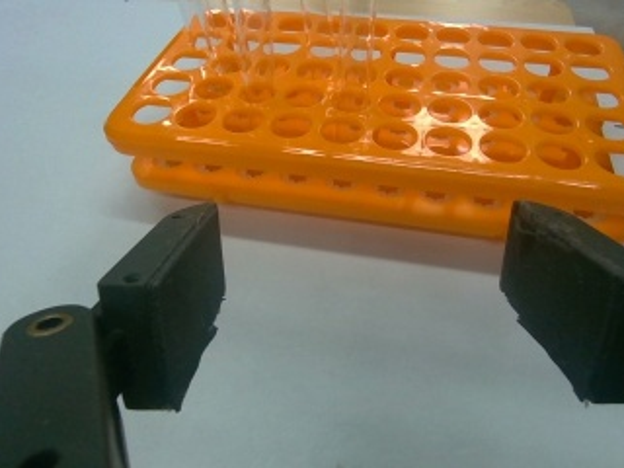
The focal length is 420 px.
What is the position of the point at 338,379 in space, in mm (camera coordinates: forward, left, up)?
(163, -10, -56)

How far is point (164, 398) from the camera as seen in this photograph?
0.076 metres

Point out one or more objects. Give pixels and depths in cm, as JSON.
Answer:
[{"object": "orange rack", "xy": [387, 117], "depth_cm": 18.4}]

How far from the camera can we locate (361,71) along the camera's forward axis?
20.9cm

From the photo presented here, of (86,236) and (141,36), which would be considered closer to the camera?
(86,236)

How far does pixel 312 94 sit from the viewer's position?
203 millimetres

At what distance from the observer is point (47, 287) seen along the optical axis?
19.8 cm

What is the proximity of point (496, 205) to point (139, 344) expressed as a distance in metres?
0.155

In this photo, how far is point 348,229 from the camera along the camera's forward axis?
0.209 metres

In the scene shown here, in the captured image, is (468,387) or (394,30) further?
(394,30)

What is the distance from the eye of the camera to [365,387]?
0.160 m

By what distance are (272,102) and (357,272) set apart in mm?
87

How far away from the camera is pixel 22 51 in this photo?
33.9cm

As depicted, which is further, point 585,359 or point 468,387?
point 468,387

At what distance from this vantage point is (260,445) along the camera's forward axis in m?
0.150

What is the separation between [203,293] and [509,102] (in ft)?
0.534

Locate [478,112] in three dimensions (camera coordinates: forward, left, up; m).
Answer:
(0.184, -0.074, 0.054)
